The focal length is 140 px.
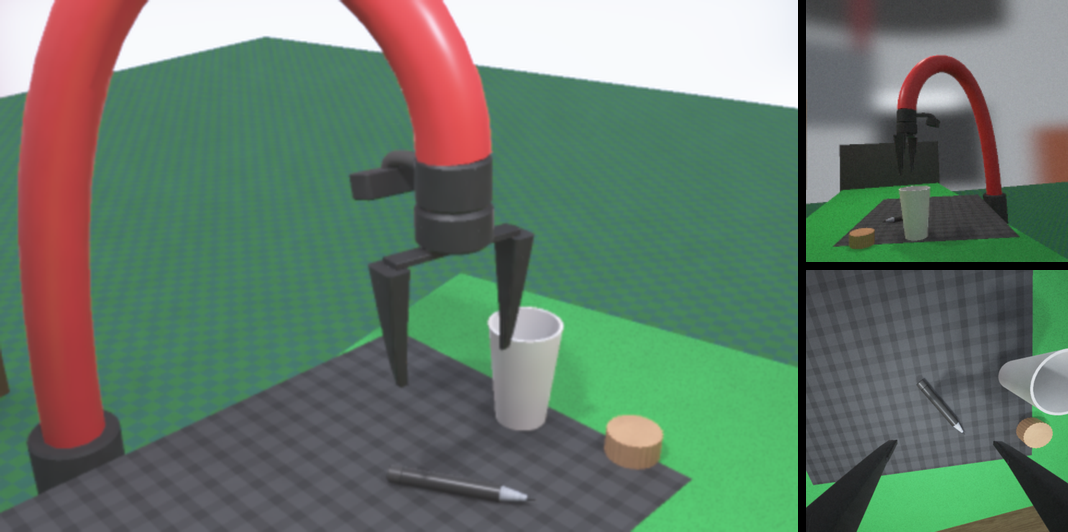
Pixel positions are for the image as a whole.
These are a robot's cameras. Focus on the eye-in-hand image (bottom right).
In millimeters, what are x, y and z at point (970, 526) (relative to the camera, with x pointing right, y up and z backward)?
(124, -467, -534)

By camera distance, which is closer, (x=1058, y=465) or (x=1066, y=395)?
(x=1066, y=395)

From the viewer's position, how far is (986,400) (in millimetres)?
282

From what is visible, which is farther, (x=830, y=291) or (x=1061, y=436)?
(x=1061, y=436)

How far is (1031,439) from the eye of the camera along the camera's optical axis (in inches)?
10.86

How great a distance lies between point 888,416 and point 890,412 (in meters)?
0.012

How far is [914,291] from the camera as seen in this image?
0.232m

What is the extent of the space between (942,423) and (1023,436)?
0.156m

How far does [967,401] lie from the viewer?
0.282 m

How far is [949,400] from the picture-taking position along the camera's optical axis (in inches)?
11.07

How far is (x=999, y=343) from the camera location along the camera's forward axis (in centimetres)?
25.5

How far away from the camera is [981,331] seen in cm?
24.9

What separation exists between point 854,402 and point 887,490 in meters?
0.225

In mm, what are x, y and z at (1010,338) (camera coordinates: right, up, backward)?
(128, 110, -253)

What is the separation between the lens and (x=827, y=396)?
0.277 meters

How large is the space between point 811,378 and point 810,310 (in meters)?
0.119

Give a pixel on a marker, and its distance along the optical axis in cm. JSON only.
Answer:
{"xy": [939, 405], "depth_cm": 26.6}

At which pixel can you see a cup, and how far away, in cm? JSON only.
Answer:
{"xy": [1054, 380], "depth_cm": 21.2}

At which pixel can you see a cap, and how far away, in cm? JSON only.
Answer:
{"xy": [1034, 432], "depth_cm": 27.2}
